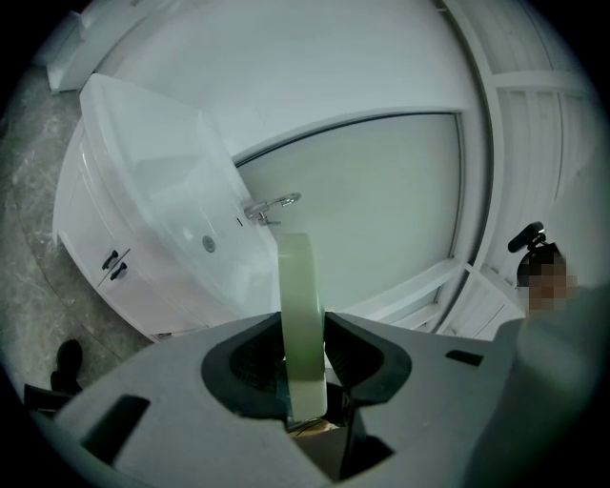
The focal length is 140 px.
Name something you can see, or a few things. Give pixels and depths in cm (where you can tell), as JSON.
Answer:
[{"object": "dish", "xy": [298, 276], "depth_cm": 8.5}, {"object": "sink", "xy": [157, 181]}]

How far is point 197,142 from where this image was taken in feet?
1.25

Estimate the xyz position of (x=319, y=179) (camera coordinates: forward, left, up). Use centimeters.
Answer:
(79.4, -7.8, 37.1)

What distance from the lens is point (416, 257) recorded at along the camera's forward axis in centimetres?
127.5

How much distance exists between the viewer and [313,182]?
79.5 cm

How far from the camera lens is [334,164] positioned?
0.76m

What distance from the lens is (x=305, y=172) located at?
0.76m

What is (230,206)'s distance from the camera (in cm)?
54.0

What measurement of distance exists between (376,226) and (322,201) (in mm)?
473

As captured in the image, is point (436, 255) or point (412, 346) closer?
point (412, 346)

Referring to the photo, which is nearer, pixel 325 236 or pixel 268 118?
pixel 268 118

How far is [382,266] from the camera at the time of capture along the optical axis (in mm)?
1234

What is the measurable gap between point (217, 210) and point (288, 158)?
17.99 inches

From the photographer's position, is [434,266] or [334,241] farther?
[434,266]

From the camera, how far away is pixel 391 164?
2.617 feet

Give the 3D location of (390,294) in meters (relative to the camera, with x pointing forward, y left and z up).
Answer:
(1.394, -0.914, -0.553)

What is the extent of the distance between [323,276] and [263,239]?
65.3 centimetres

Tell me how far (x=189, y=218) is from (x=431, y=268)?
2183 millimetres
